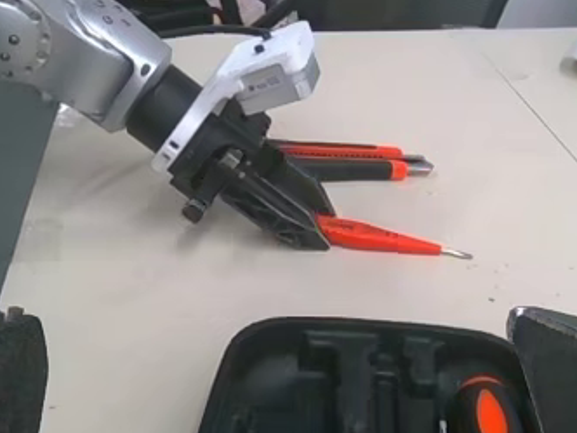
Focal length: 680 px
> The point at (343, 190) — depth? In millimetres, please.
Estimated at 469 mm.
> The point at (294, 30) — depth? In millimetres, please.
Estimated at 381 mm.
> The point at (275, 225) — depth? In millimetres, please.
Estimated at 405 mm.
> The point at (91, 195) — depth? In millimetres, please.
Estimated at 446 mm.
> The point at (291, 30) — depth? In millimetres, please.
Estimated at 382 mm.
